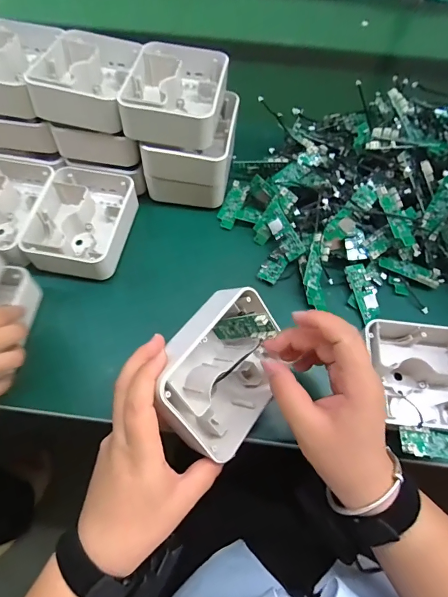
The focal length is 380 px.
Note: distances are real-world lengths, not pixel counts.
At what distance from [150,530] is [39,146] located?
43.3cm

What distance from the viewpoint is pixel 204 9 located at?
33.80 inches

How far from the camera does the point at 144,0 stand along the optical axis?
0.84 metres

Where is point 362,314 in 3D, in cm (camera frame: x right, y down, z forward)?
(15.3, 1.8, 41.8)

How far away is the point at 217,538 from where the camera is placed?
1.599 ft

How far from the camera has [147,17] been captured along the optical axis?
0.86m

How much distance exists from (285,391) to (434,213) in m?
0.28

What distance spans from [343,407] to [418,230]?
25.5cm

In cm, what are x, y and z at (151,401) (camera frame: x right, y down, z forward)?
(-5.3, 7.5, 27.8)

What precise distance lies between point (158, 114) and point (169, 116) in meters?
0.01

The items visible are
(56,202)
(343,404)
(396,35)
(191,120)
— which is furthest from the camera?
(396,35)

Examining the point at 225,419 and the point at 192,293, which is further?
the point at 192,293

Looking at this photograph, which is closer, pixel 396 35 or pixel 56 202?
pixel 56 202

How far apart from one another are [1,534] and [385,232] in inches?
37.88

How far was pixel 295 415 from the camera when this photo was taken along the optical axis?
0.931ft

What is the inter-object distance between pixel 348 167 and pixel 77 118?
0.31m

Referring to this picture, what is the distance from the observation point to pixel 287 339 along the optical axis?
0.30 meters

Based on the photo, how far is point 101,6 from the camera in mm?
829

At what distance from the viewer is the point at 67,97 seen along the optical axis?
39.3cm

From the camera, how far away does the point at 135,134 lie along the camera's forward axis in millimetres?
399

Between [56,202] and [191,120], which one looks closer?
[191,120]

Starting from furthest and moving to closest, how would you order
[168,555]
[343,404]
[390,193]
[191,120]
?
[390,193] > [191,120] > [168,555] > [343,404]

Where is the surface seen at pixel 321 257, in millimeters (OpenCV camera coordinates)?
(111, -46, 428)
